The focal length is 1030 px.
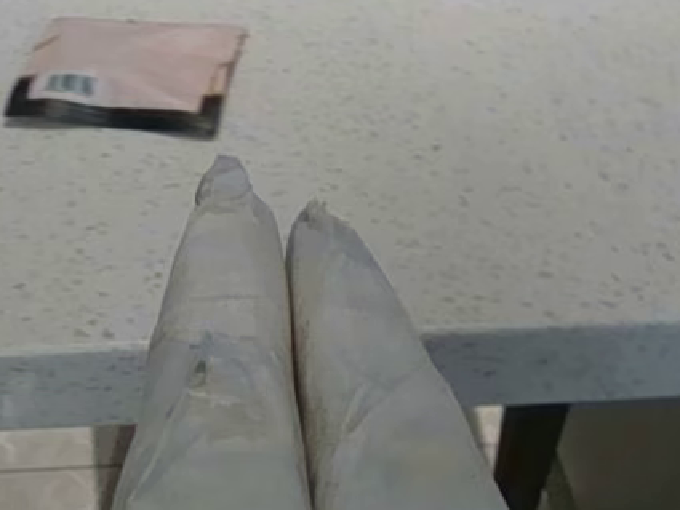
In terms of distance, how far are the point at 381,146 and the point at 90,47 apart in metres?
0.143

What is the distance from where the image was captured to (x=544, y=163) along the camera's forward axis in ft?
1.360

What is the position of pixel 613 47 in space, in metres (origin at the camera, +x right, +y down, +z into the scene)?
(0.118, -0.092, 0.483)

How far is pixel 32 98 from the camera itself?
42.0 centimetres

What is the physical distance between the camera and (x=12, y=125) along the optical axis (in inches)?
16.34

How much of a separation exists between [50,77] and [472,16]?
19.8cm

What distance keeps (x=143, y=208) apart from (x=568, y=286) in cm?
15.4

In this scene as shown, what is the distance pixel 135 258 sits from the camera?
36.0cm

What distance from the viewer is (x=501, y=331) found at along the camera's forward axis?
0.345 metres

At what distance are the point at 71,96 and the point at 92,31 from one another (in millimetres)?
61

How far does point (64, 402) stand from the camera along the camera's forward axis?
0.330m

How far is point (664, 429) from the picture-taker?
102.7cm

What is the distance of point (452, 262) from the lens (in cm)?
36.8

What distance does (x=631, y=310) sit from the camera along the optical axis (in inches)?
14.05

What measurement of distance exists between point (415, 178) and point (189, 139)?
9.1 cm

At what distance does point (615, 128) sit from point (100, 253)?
213mm

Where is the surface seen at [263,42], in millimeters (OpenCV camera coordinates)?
(-37, -96, 472)

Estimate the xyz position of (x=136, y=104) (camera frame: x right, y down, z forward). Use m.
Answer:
(-0.086, -0.062, 0.424)
